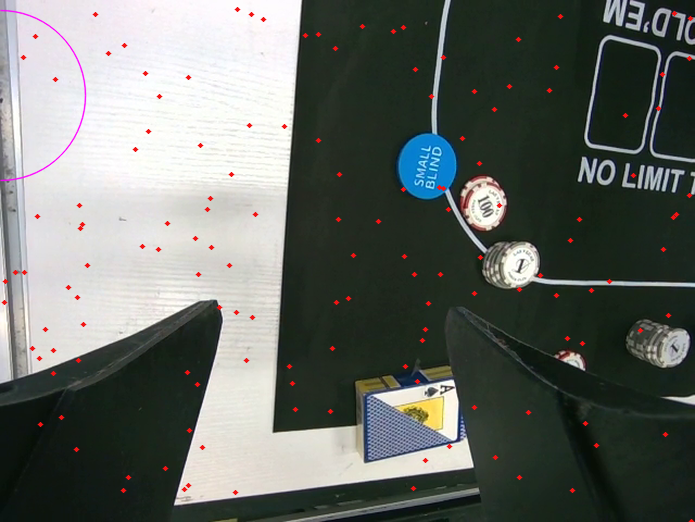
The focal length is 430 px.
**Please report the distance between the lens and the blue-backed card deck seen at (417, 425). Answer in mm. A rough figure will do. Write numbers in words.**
three hundred fifty-eight millimetres

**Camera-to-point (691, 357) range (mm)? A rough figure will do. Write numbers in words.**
four hundred seventy-four millimetres

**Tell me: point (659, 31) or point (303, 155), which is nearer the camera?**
point (303, 155)

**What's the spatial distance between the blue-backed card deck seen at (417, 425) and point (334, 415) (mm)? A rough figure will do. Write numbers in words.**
seventy-one millimetres

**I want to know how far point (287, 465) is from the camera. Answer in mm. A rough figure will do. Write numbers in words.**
three hundred fifty-four millimetres

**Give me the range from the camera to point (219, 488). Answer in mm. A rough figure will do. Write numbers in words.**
three hundred forty-one millimetres

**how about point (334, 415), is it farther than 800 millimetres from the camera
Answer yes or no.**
no

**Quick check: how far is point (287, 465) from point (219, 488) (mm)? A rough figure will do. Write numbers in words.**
fifty-six millimetres

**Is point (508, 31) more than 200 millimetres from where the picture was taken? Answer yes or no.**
yes

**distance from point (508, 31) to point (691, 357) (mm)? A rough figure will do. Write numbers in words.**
four hundred eleven millimetres

